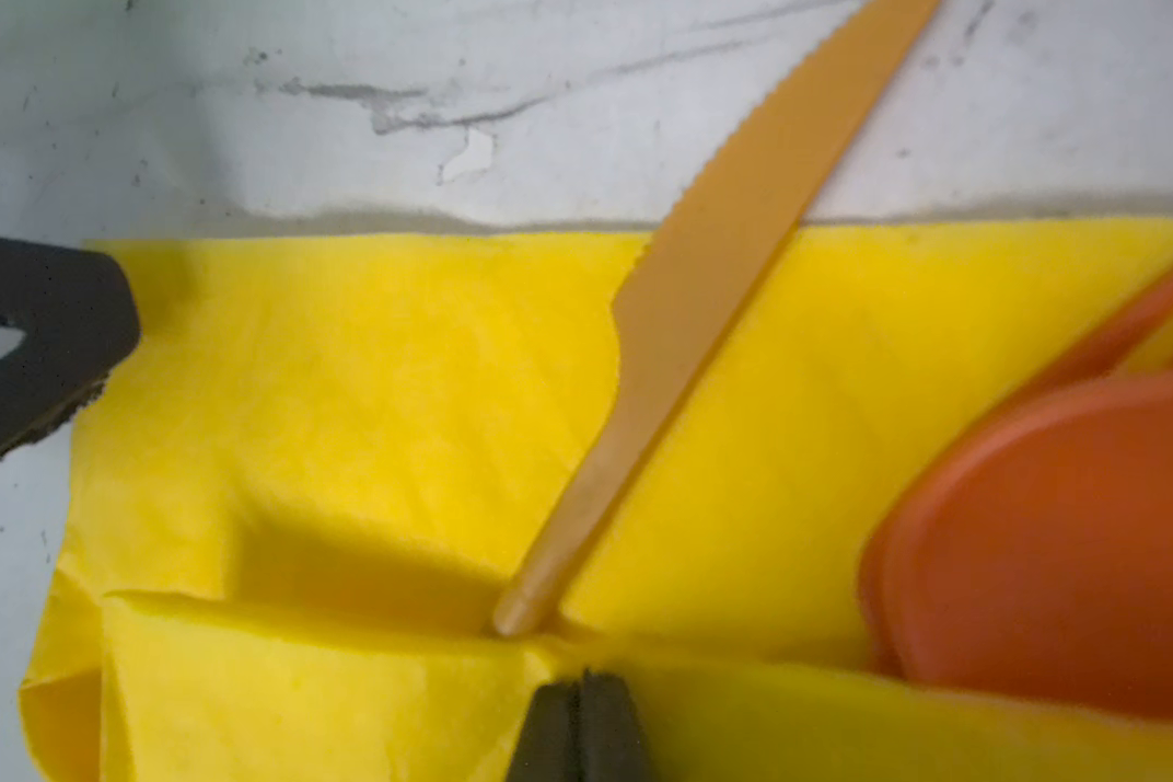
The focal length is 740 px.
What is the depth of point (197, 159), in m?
0.142
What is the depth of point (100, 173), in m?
0.157
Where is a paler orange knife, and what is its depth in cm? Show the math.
Pixel: (690, 283)
Edges: (647, 248), (741, 308)
Span in pixels = √((741 − 647)² + (308 − 248)²) = 112 px
Physical span ≈ 1.4 cm
Depth = focal length × physical span ÷ span in pixels = 740 × 1.4 ÷ 112 = 9.2 cm
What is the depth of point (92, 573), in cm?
14.3
